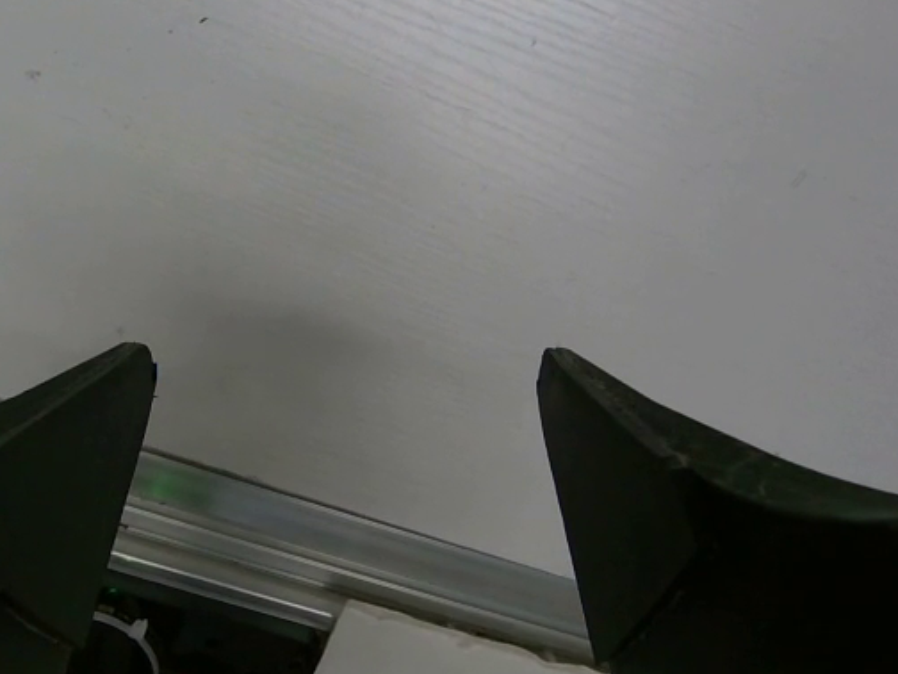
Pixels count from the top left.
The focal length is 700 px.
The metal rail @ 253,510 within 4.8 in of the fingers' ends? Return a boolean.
False
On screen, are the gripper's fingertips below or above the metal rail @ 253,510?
Above
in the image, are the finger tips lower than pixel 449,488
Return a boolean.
False
